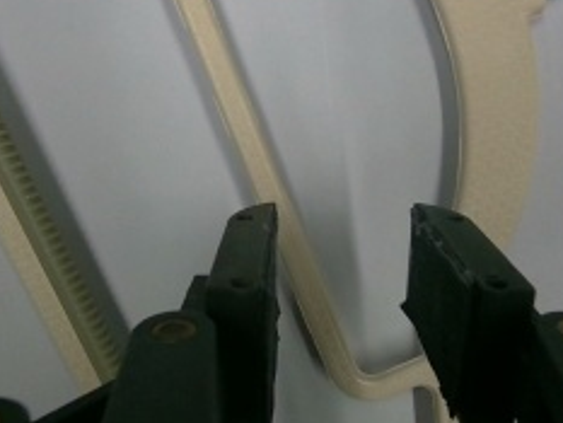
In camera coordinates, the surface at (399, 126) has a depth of 0.12 meters.
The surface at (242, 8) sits 0.12 meters from the camera.
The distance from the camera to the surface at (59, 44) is 0.12 meters.
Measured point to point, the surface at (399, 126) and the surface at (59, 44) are 0.08 meters apart.
